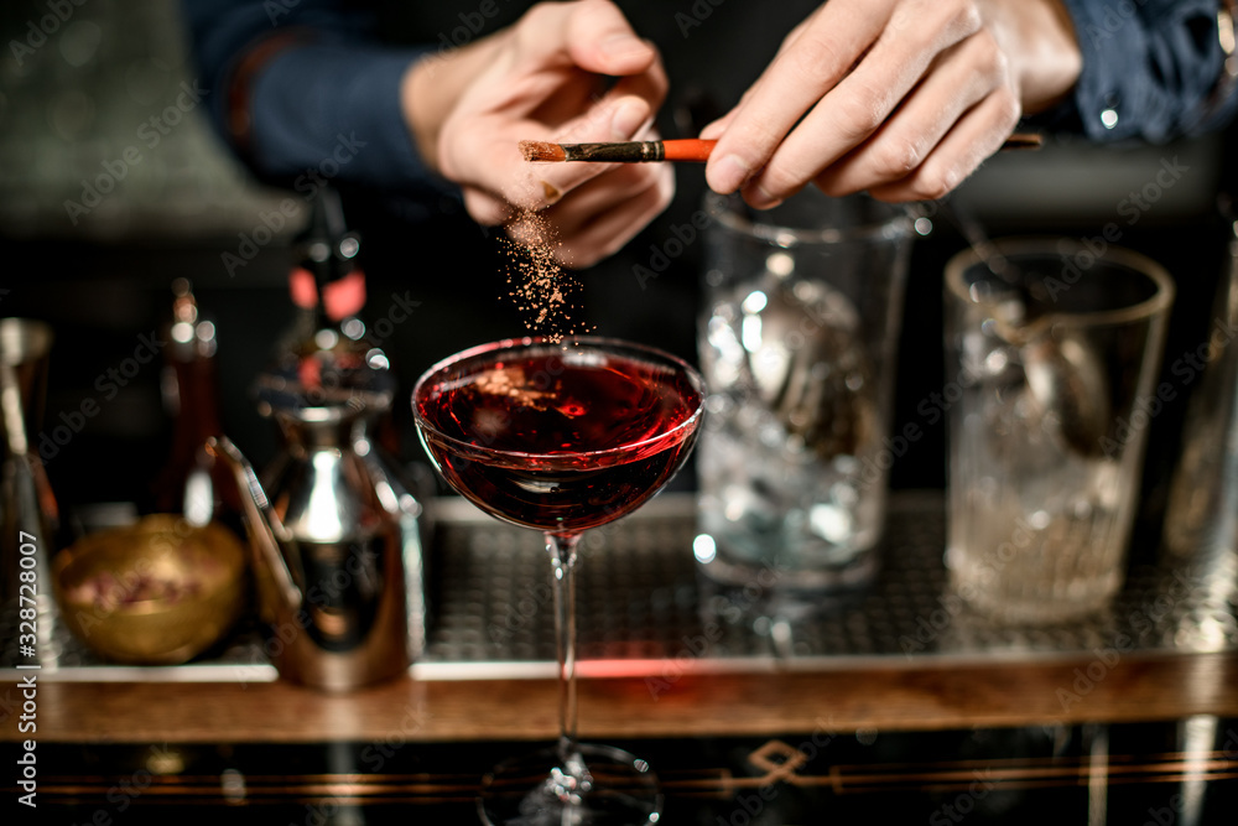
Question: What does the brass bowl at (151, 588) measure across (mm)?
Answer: 73 mm

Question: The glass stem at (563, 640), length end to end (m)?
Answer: 0.078 m.

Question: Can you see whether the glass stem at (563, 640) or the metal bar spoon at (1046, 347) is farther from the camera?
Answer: Farther: the metal bar spoon

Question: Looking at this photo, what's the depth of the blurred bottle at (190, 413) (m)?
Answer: That's 0.713 m.

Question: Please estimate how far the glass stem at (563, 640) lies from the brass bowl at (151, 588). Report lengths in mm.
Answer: It comes to 187 mm.

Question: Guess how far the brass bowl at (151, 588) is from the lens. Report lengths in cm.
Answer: Looks like 66.1 cm.

